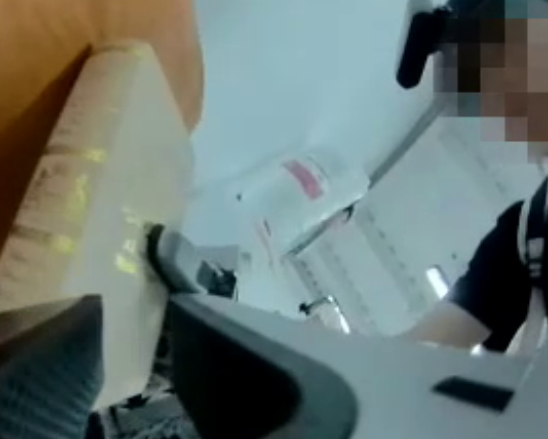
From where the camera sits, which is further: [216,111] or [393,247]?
[393,247]

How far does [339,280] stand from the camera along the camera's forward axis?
5.44 metres

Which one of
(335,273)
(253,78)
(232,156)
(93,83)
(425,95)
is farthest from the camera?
(335,273)

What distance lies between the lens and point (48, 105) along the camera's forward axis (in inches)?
5.89

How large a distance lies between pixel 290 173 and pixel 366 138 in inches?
35.81

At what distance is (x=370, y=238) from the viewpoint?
4.25 meters

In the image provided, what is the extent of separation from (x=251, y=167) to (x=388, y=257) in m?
3.49

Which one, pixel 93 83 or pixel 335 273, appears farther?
pixel 335 273

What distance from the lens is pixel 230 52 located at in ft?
1.91

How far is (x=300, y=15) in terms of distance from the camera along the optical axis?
0.62 meters

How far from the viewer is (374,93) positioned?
133.7cm

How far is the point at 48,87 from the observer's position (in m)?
0.14

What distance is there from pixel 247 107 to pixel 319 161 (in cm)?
42.8

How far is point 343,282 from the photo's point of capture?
539.2cm

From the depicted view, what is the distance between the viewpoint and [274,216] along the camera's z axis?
1.09m

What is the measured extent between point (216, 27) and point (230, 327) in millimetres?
560

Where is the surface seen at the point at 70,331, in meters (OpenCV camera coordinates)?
(-0.056, 0.036, 0.078)

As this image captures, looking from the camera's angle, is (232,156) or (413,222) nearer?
(232,156)

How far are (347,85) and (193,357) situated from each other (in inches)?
45.34

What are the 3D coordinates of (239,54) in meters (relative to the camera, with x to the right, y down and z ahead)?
(-0.054, -0.344, 0.602)

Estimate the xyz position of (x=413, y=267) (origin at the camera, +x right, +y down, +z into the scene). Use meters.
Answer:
(1.662, 0.593, 3.954)

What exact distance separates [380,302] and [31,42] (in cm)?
507.7

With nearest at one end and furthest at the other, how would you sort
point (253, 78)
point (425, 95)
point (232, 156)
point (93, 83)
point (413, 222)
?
point (93, 83) < point (253, 78) < point (232, 156) < point (425, 95) < point (413, 222)
